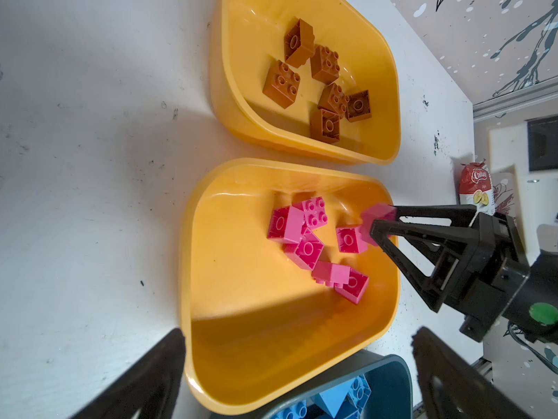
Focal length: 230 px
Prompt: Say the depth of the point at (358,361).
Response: 24.4 cm.

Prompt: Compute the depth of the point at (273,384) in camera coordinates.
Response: 17.8 cm.

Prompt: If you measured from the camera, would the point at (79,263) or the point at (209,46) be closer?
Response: The point at (79,263).

